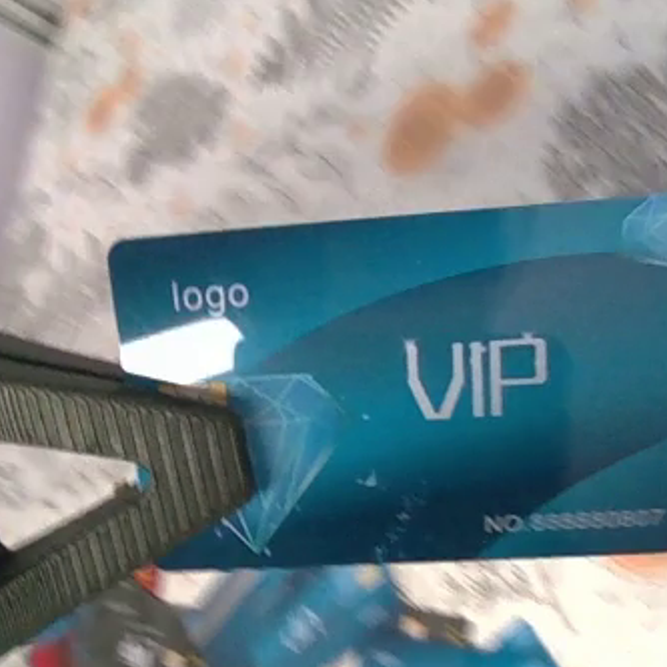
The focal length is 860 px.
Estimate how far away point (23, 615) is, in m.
0.13
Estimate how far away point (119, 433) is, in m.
0.13
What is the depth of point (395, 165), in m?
0.41
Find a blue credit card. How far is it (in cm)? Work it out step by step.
Position in the image: (455, 355)
Endpoints: (409, 217), (438, 559)
Size in the image = √((438 − 409)² + (559 − 217)²) = 343 px
Actual size ≈ 5.2 cm
Distance = focal length × actual size ÷ size in the image = 860 × 5.2 ÷ 343 = 13.0 cm
